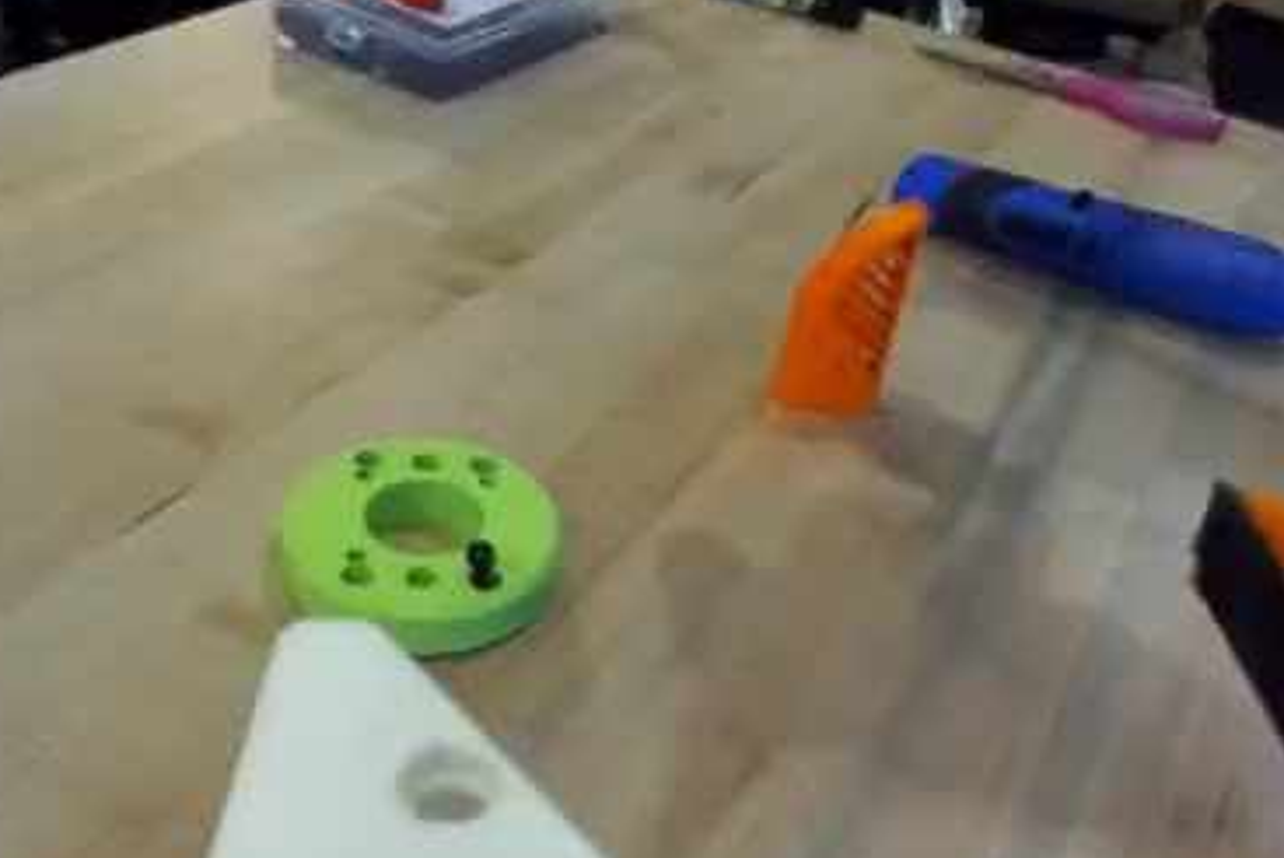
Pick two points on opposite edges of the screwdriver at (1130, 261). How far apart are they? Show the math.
Physical size ≈ 4.2 cm
Endpoints: (1120, 298), (1145, 210)
Apparent size = √((1145 − 1120)² + (298 − 210)²) = 91 px
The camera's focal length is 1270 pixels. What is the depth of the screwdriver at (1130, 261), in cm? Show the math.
Depth = focal length × physical size / apparent size = 1270 × 4.2 / 91 = 58.6 cm
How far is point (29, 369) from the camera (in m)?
0.476
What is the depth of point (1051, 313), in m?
0.614
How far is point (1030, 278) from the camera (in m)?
0.643
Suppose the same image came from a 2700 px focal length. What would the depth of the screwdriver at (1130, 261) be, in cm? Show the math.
Depth = focal length × physical size / apparent size = 2700 × 4.2 / 91 = 124.6 cm
